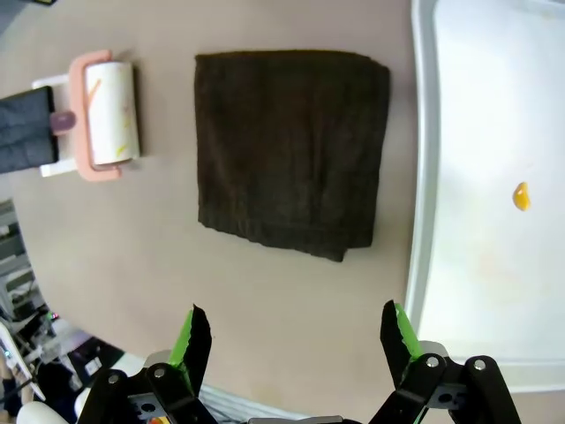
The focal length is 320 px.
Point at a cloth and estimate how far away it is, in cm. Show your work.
Pixel: (291, 151)
Opposite edges: (286, 248), (294, 49)
Apparent size = sqrt((294 - 286)**2 + (248 - 49)**2) = 199 px
Physical size ~ 16.9 cm
Distance from the camera = focal length * physical size / apparent size = 320 * 16.9 / 199 = 27.2 cm
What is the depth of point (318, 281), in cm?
29.5
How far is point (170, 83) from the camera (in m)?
0.29
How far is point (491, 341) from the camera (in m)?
0.24
